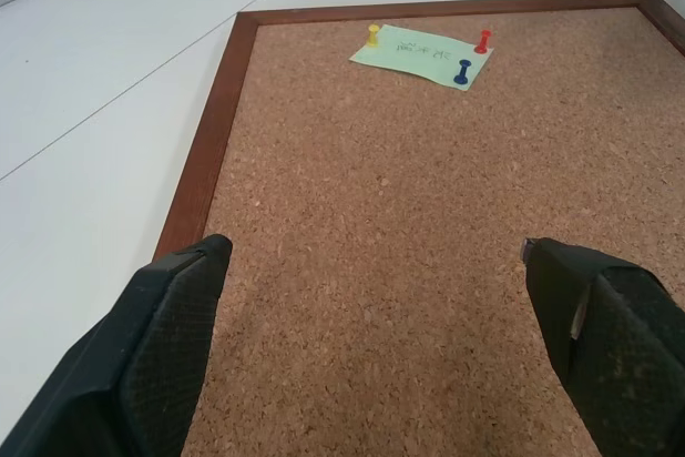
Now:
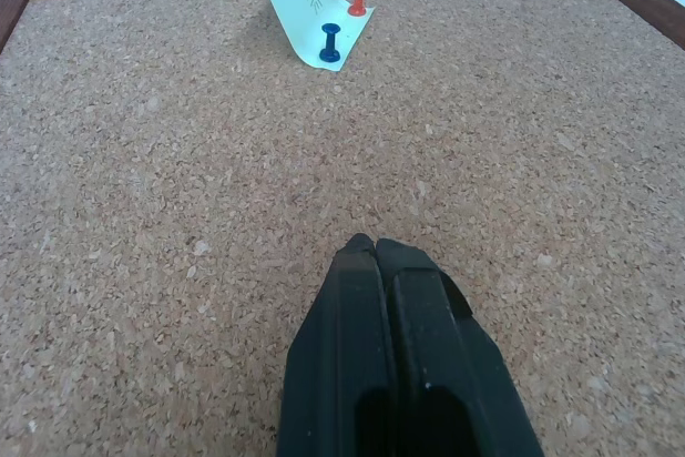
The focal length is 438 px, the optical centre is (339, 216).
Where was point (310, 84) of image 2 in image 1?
[447, 98]
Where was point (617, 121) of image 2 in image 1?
[655, 140]
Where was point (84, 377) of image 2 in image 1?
[330, 233]
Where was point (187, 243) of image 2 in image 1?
[377, 178]
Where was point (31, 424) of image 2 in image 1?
[308, 248]
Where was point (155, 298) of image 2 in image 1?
[362, 203]
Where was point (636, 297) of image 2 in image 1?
[638, 236]
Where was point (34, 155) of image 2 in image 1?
[283, 124]
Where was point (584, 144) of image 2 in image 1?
[627, 151]
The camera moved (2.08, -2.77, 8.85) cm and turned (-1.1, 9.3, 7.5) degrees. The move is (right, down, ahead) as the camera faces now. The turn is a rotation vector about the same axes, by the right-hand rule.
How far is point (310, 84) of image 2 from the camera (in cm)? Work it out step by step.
In image 1: (447, 98)
Lens distortion: small
Corrected for the turn = (447, 98) rotated by (1.1, -9.3, -7.5) degrees = (358, 84)
Parallax in x = 358 − 310 = 48 px
Pixels from centre = 358 − 339 = 19 px
Depth = (focal length × move right − pixels from centre × move ahead) ÷ parallax = (438 × 2.08 − 19 × 8.85) ÷ 48 = (911.04 − 168.15) ÷ 48 = 742.89 ÷ 48 = 15.5 cm
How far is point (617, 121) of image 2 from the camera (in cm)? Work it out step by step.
In image 1: (655, 140)
Lens distortion: small
Corrected for the turn = (655, 140) rotated by (1.1, -9.3, -7.5) degrees = (547, 106)
Parallax in x = 547 − 617 = -70 px
Pixels from centre = 547 − 339 = 208 px
Depth = (focal length × move right − pixels from centre × move ahead) ÷ parallax = (438 × 2.08 − 208 × 8.85) ÷ (-70) = (911.04 − 1840.8) ÷ (-70) = -929.76 ÷ (-70) = 13.3 cm
